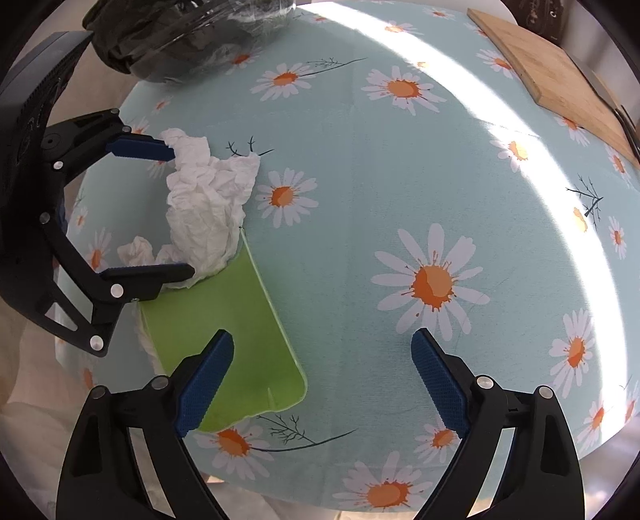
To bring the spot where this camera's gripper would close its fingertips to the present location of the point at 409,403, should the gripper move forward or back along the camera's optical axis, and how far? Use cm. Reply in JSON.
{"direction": "back", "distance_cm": 1.9}

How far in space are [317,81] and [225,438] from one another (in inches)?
11.01

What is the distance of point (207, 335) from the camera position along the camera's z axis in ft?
0.41

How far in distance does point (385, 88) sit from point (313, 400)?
224mm

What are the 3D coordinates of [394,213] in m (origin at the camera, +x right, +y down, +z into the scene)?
(0.043, -0.030, 0.133)

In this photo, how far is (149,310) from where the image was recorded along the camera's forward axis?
122mm

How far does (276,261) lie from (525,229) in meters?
0.16

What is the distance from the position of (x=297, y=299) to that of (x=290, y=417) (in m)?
0.07

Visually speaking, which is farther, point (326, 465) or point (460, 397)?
point (326, 465)

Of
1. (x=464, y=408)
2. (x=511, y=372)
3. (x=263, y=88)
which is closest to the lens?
(x=464, y=408)

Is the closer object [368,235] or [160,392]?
[160,392]

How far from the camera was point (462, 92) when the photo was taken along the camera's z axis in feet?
0.47

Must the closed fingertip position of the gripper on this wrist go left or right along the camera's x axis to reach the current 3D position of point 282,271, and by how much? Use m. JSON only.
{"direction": "left", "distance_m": 0.022}

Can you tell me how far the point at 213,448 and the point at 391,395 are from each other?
4.91 inches

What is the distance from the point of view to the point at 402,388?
0.371 feet

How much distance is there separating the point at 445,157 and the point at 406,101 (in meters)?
0.06

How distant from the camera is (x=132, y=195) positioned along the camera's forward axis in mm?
183

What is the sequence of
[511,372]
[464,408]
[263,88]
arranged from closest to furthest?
[464,408]
[511,372]
[263,88]

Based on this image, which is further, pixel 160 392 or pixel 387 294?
pixel 387 294

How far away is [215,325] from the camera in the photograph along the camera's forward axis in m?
0.13

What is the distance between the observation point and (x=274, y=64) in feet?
0.60

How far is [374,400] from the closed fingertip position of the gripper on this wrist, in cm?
4.7

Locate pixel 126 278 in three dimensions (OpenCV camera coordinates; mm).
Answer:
(-96, 6, 95)

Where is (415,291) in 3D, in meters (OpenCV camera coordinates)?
(0.051, 0.013, 0.123)

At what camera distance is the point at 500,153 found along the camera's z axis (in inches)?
4.99

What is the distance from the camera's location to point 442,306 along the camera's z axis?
11.8 cm

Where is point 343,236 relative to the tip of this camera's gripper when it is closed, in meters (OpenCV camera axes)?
(0.013, -0.053, 0.006)
